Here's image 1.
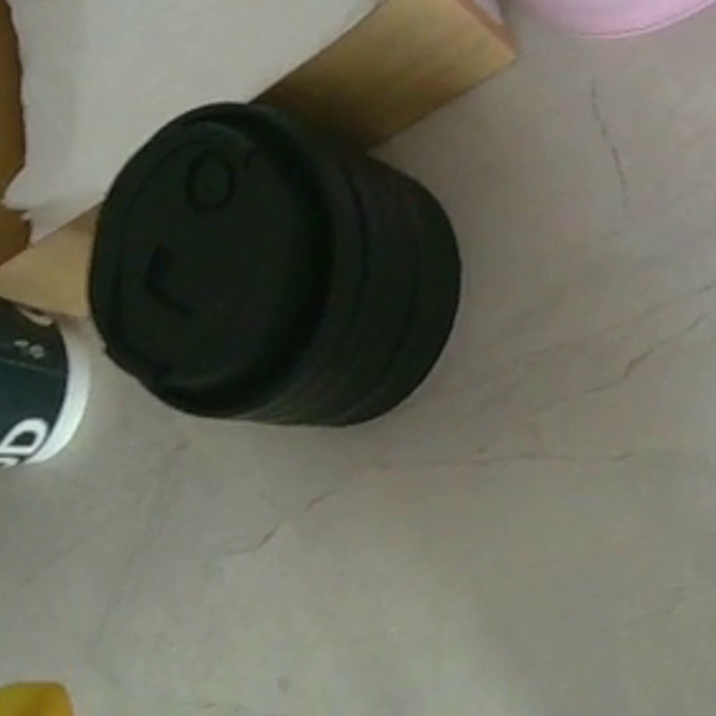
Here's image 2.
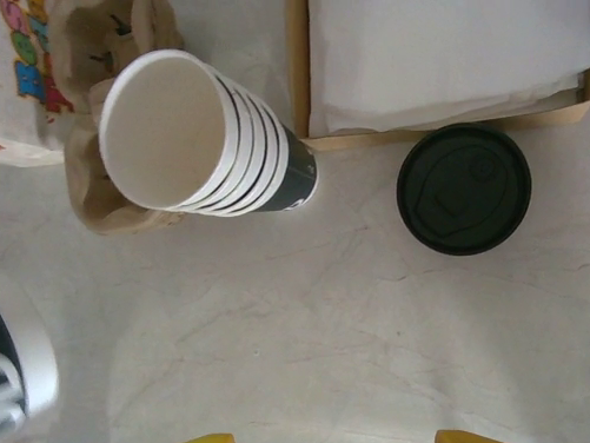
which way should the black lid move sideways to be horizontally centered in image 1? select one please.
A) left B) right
B
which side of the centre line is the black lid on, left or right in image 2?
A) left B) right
B
